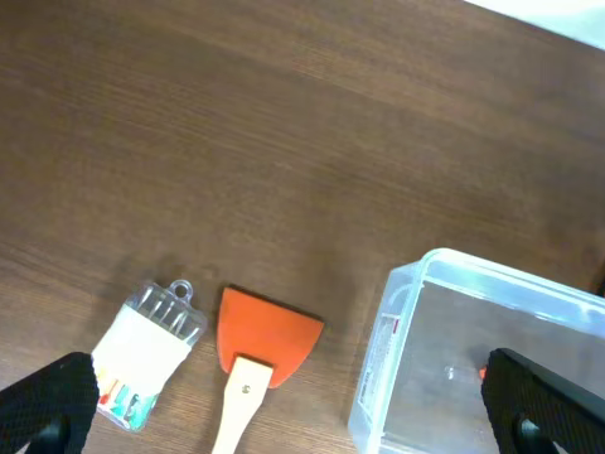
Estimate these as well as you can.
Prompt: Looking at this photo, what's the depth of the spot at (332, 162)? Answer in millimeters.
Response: Its depth is about 411 millimeters.

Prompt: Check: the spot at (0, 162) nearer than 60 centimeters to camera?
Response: Yes

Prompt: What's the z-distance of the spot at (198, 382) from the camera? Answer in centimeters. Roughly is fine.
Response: Depth: 36 centimeters.

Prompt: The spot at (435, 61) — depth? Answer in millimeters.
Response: The spot at (435, 61) sits about 445 millimeters away.

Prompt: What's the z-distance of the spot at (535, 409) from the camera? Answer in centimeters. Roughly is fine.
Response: Estimated at 8 centimeters.

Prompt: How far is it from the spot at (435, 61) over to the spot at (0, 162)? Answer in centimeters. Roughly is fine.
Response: The distance is about 45 centimeters.

